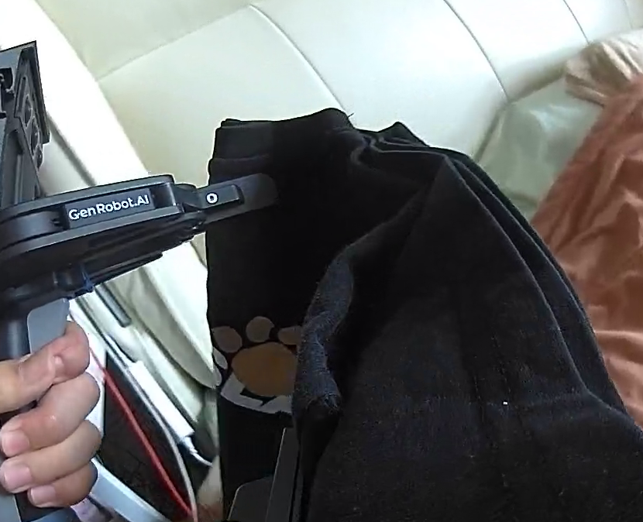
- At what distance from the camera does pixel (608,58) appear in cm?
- The camera is separated from pixel (608,58) by 56.0 centimetres.
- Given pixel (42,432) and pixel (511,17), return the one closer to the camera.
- Of pixel (42,432) and pixel (511,17), nearest the camera position is pixel (42,432).
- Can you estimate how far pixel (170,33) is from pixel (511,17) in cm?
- The vector from pixel (511,17) to pixel (170,33) has a length of 50.7 centimetres.
